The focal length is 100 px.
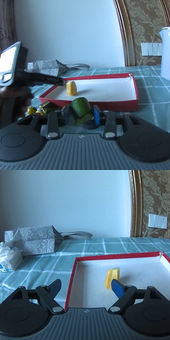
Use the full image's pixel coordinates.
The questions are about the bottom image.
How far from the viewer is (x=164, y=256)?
0.867 ft

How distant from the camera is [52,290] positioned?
0.351ft

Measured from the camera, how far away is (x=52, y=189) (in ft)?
1.749

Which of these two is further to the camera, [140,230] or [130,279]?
[140,230]

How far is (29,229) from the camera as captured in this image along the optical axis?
0.368 metres

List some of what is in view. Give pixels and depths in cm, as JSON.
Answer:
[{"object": "silver gift bag", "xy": [35, 240], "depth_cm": 39.6}, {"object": "red tray", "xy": [70, 281], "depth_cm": 21.8}, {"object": "tissue pack", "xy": [5, 258], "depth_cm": 27.9}]

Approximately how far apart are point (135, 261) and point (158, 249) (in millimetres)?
202

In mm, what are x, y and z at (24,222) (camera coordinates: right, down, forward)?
(-494, -263, 653)

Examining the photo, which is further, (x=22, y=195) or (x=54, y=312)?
(x=22, y=195)

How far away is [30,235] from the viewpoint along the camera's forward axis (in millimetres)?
384

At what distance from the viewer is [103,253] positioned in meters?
0.378

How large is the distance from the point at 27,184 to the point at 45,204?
25.2 centimetres

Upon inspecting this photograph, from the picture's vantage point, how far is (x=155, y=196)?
1.376 feet

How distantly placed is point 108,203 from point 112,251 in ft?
1.172

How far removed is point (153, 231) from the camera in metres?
0.536

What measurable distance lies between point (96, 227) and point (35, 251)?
0.421 meters

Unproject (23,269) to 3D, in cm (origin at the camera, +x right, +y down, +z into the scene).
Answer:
(-24.0, 5.4, 32.3)

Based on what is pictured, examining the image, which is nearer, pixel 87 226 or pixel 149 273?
pixel 149 273
